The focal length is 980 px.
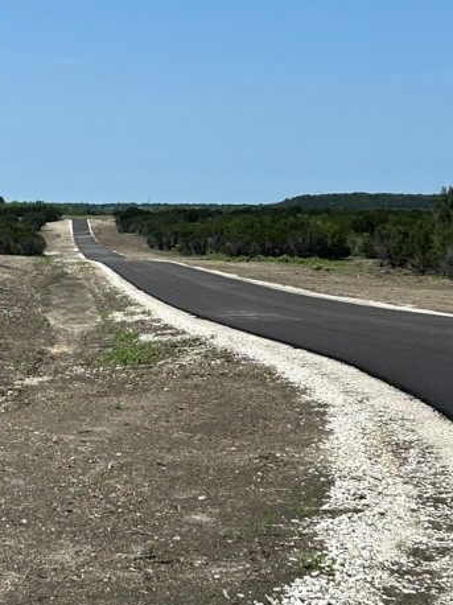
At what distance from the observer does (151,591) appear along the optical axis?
258 inches

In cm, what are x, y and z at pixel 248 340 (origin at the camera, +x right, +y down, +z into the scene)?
(50, 84, 2187)

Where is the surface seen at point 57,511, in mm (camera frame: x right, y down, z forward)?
(-1457, 1802, 8364)

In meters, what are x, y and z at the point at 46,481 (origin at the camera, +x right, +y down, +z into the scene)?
(-1.73, 1.72, 9.38)

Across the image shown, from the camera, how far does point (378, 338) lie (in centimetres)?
2172

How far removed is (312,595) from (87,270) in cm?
5182

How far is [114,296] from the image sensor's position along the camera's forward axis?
37118 mm

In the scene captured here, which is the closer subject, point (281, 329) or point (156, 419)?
point (156, 419)

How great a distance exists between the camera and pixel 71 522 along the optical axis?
808 centimetres

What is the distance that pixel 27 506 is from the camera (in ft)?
27.9

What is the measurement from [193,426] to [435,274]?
41.1 m

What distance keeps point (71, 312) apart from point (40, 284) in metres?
13.5

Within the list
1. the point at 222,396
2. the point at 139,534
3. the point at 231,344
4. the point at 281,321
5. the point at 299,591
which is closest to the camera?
the point at 299,591

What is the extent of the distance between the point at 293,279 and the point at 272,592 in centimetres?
4166

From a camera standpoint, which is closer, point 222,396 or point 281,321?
point 222,396

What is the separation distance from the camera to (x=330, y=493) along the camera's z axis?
9065 mm

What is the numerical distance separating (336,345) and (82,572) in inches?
561

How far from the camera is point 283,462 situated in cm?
1031

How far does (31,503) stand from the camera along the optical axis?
28.2 feet

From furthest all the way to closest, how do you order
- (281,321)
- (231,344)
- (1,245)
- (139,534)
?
(1,245)
(281,321)
(231,344)
(139,534)

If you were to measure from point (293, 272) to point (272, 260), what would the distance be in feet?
50.9

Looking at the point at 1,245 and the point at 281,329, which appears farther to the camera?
the point at 1,245

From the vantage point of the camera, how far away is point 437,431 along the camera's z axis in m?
11.7
